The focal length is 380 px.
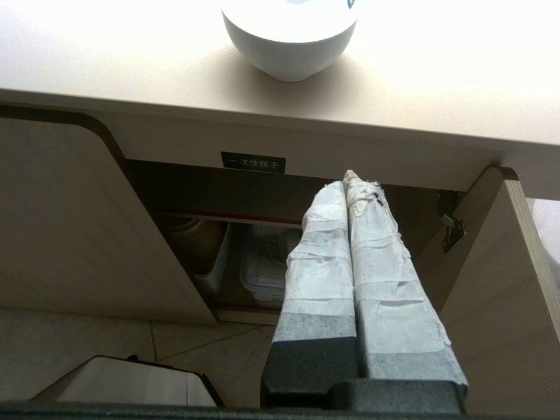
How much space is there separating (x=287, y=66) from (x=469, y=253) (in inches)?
11.44

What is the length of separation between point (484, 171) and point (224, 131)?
26.9 centimetres

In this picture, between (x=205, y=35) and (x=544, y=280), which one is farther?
(x=205, y=35)

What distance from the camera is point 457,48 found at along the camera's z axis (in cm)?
36.1

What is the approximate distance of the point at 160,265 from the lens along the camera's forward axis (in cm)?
73.2

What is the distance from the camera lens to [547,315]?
282 millimetres

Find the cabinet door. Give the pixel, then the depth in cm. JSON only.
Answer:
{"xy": [514, 303], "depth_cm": 32.6}

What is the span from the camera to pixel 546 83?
0.339 metres

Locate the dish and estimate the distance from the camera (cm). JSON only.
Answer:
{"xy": [289, 47], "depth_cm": 28.4}

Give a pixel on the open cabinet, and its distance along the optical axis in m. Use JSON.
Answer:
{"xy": [220, 233], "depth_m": 0.982}

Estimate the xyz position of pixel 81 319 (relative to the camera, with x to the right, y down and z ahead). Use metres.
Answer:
(-0.622, 0.348, 1.241)

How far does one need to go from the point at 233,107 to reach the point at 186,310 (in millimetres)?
843

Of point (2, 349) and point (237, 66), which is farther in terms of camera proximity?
point (2, 349)

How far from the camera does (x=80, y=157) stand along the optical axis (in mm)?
428

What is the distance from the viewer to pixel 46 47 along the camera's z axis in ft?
1.190

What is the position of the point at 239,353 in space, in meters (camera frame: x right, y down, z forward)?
(-0.126, 0.457, 1.205)

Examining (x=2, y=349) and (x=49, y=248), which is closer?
(x=49, y=248)

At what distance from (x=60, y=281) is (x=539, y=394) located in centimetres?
93.7

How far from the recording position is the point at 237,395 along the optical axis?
3.820 feet

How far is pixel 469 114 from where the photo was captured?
324mm
